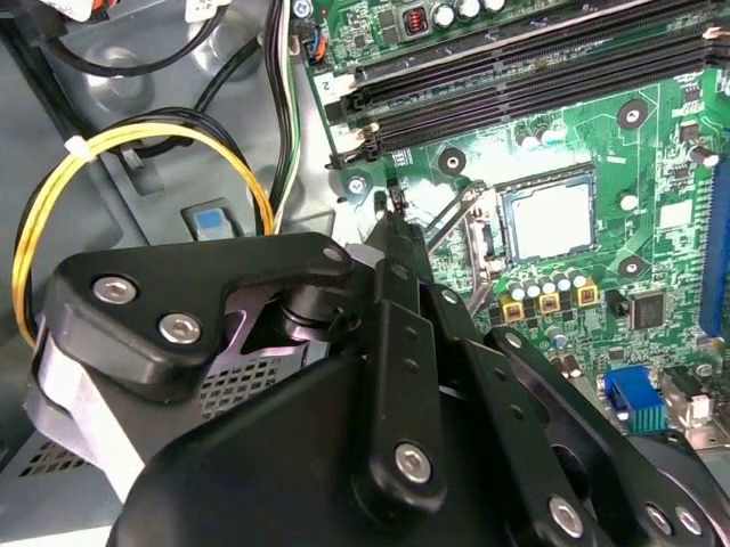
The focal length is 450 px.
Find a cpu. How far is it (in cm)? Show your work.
Location: (551, 219)
Edges: (508, 231), (592, 209)
Size in the image = sqrt((592 - 508)**2 + (231 - 209)**2) = 87 px
True size ~ 3.8 cm
Depth = focal length * true size / size in the image = 450 * 3.8 / 87 = 19.7 cm
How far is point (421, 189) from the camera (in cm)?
20.2
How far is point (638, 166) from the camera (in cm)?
19.4
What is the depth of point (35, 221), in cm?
13.3
